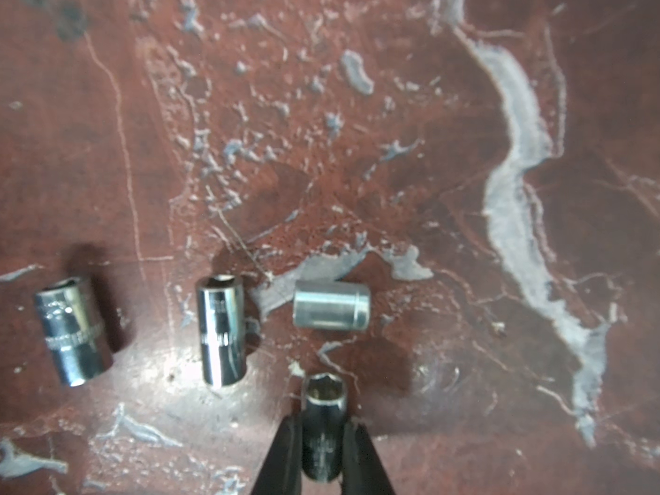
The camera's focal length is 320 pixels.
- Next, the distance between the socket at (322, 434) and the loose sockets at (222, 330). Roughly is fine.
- 4 cm
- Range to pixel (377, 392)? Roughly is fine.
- 10 cm
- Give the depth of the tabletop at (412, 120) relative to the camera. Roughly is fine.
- 8 cm
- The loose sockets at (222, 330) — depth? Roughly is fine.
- 8 cm
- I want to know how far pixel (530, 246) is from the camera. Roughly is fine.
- 9 cm
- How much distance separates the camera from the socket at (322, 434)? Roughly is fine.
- 9 cm
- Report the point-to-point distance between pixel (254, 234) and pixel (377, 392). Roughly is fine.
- 6 cm
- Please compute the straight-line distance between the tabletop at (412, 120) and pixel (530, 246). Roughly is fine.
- 4 cm
